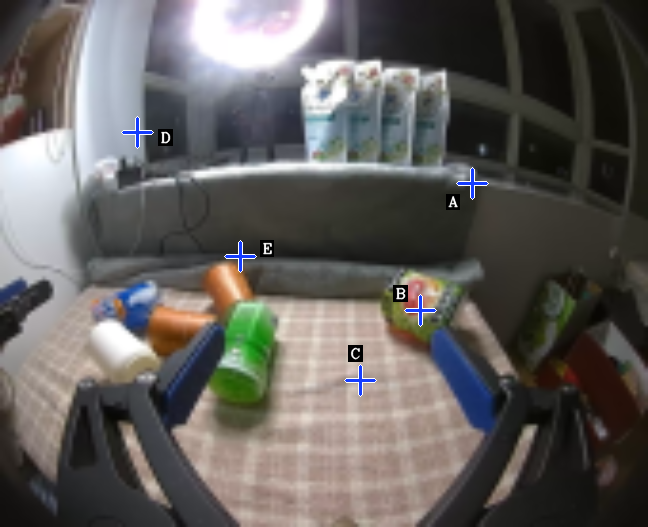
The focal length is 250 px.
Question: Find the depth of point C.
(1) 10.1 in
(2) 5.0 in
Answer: 1

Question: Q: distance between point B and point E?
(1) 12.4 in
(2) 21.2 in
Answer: 1

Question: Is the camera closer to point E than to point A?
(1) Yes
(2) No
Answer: 2

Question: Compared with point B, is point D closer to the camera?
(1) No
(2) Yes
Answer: 1

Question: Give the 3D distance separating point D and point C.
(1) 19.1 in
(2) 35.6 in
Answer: 2

